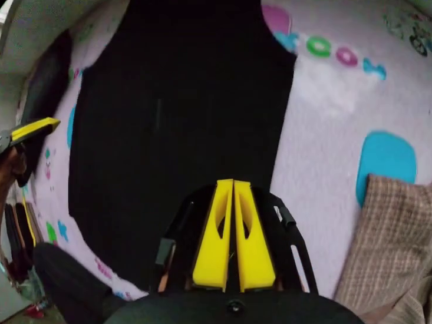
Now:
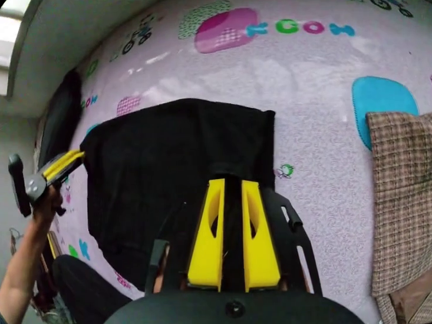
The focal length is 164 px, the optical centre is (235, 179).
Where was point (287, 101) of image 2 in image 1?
[298, 135]
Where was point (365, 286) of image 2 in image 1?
hidden
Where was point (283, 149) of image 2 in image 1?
[280, 187]
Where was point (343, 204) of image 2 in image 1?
[321, 246]
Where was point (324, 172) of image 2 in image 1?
[313, 217]
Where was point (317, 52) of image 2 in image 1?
[342, 89]
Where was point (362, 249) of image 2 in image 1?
[327, 283]
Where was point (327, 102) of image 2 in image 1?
[337, 150]
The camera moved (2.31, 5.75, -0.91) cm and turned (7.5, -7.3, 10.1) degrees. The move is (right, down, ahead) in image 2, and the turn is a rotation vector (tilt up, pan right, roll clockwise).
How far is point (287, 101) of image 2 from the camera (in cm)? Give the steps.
Same point in image 1: (298, 135)
Lens distortion: too large to triangulate
Estimated depth ≈ 18.4 cm
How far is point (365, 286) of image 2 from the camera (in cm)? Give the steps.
Same point in image 1: hidden, so can't triangulate
Estimated depth ≈ 15.3 cm
